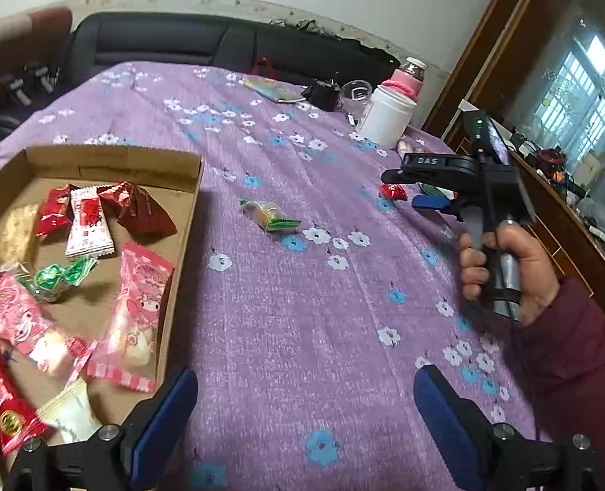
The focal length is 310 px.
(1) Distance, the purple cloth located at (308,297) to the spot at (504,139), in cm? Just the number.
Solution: 136.2
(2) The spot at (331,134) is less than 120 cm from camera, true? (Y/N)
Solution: Y
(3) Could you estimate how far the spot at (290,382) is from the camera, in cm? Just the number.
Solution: 17.9
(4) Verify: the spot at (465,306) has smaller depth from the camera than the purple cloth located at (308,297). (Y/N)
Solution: N
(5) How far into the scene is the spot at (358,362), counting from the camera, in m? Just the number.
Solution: 0.205
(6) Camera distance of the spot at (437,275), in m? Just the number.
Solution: 0.316
